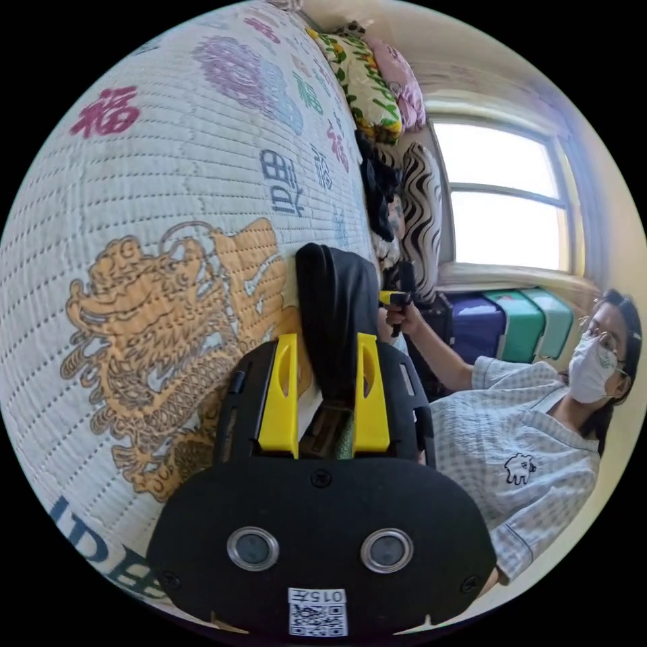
how much behind the point at <390, 415> is the point at <281, 206>
A: 880 millimetres
B: 411 millimetres
C: 191 millimetres
D: 89 millimetres
D: 89 millimetres

Give me the depth of the point at <247, 224>.
A: 126 millimetres
B: 273 millimetres
A: 126 millimetres

How far off is the point at <201, 197> from whoever took this picture?
A: 613 millimetres
B: 87 millimetres
C: 319 millimetres
D: 166 millimetres
B: 87 millimetres

The point at <201, 319> vs the point at <481, 344>: is the first one farther from the camera?
A: Yes
B: No
B: No

For this image, determine the depth of the point at <278, 420>.
A: 36 millimetres
B: 18 millimetres
C: 71 millimetres
C: 71 millimetres

Tell me how far it is between the point at <201, 319> and the point at <247, 224>.
A: 82 millimetres
B: 259 millimetres
C: 46 millimetres
D: 145 millimetres
A: 82 millimetres

